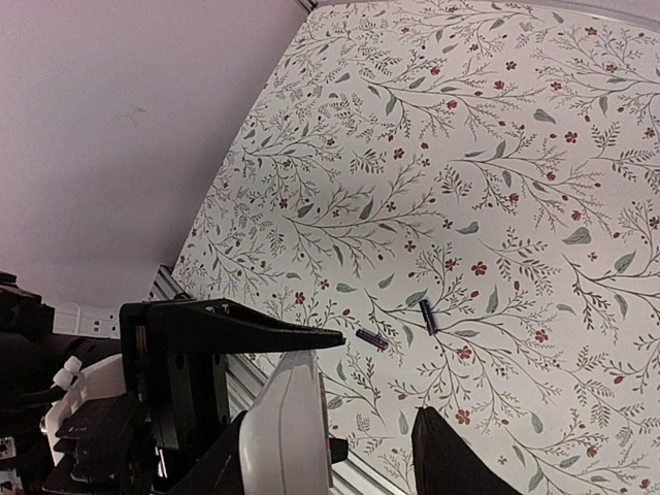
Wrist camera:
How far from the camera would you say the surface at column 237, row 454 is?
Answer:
3.0 inches.
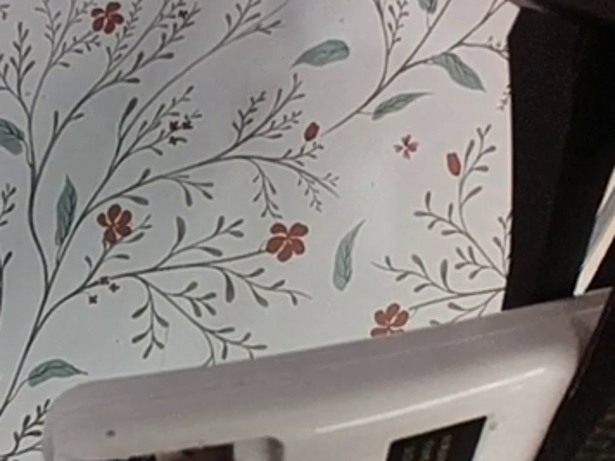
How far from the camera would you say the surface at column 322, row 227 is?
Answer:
10.2 inches.
